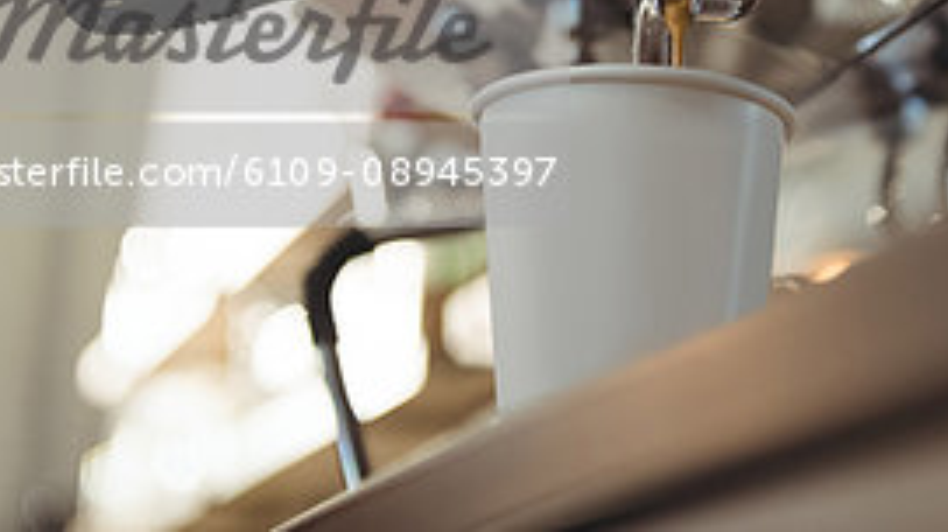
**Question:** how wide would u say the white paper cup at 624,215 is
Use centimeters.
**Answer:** approx. 8.8cm

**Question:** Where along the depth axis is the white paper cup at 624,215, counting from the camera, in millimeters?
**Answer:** approx. 697mm

